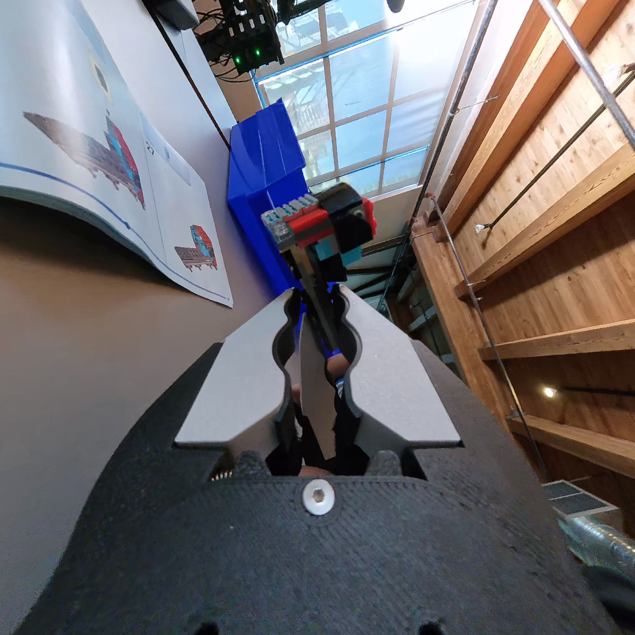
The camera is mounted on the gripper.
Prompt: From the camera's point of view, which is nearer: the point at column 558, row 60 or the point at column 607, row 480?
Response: the point at column 558, row 60

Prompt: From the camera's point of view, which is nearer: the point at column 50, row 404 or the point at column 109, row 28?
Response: the point at column 50, row 404

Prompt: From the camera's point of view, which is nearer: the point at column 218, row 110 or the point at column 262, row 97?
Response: the point at column 218, row 110

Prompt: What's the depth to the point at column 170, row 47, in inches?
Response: ~11.7 inches

